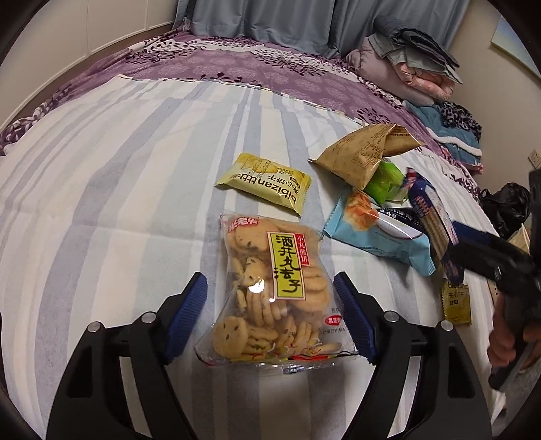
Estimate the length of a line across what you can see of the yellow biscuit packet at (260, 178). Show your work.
True size ≈ 7.0 cm
Opposite edges: (231, 168), (305, 195)
Apparent size = √((305 - 231)² + (195 - 168)²) = 79 px
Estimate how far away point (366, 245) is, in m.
0.160
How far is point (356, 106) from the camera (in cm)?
60.6
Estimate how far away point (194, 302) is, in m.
0.095
